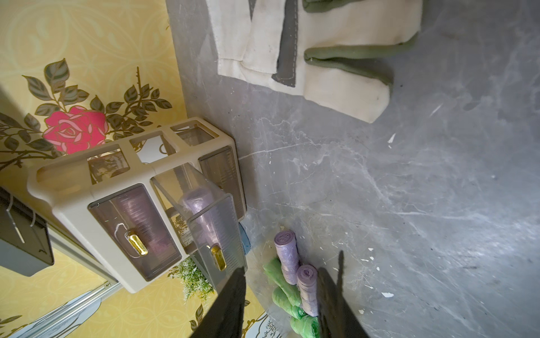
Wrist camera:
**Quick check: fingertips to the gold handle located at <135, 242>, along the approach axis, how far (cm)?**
16.3 cm

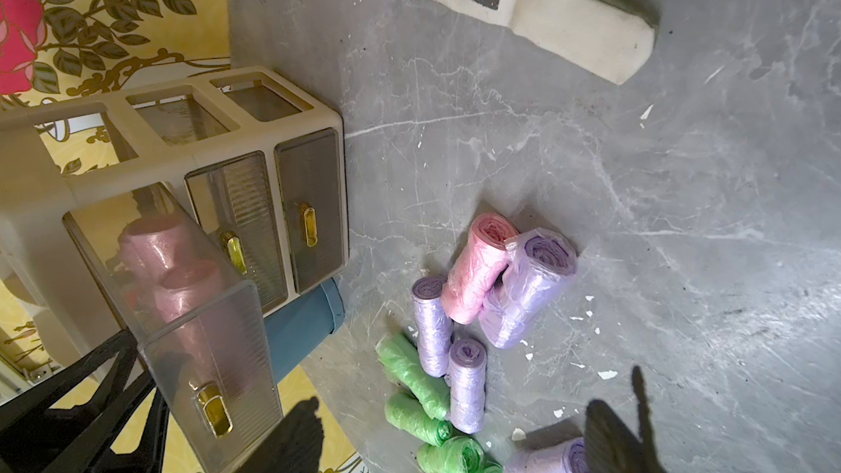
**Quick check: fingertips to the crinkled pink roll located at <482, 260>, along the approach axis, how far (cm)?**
18.0 cm

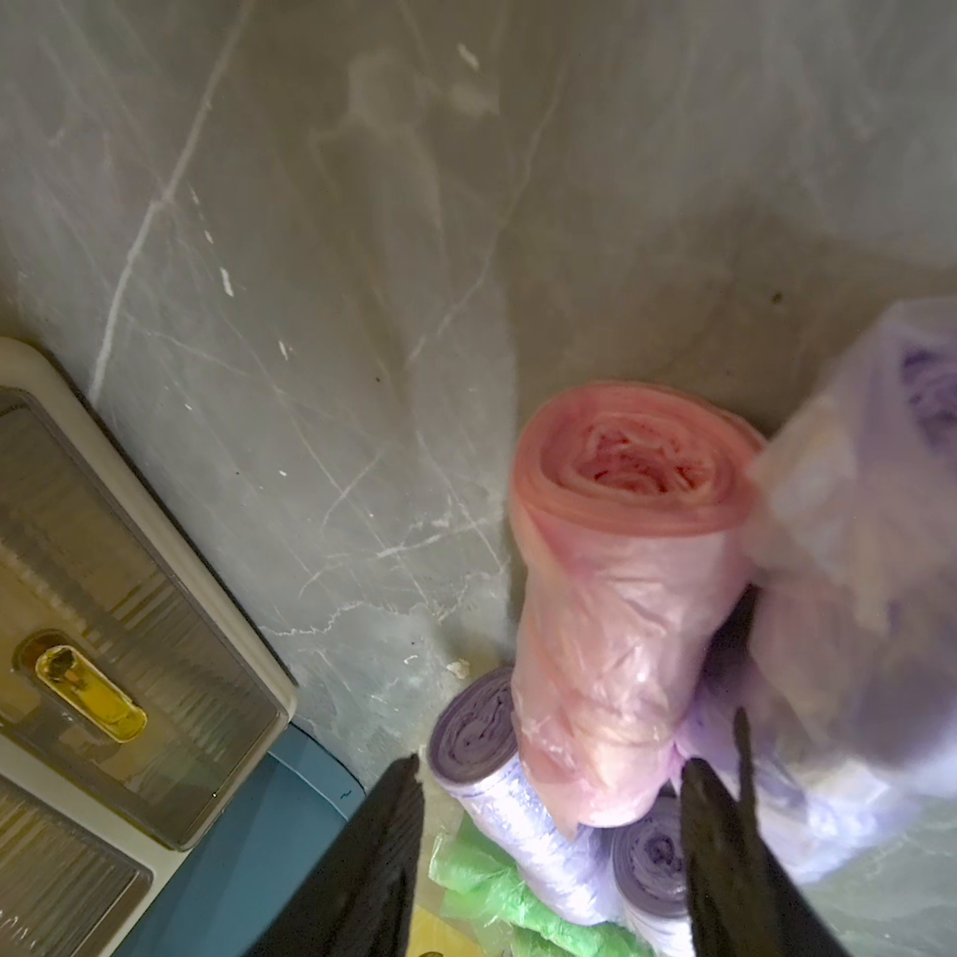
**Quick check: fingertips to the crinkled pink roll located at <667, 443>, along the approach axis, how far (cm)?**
0.8 cm

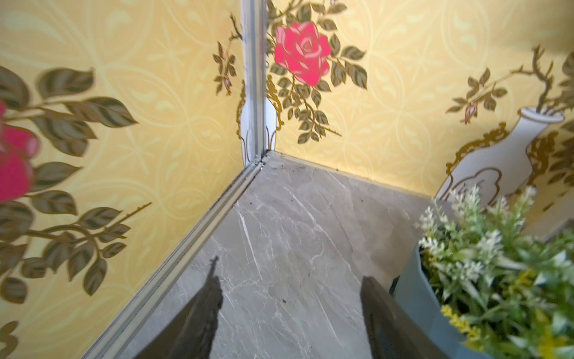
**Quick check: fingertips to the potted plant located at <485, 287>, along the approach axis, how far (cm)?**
3.8 cm

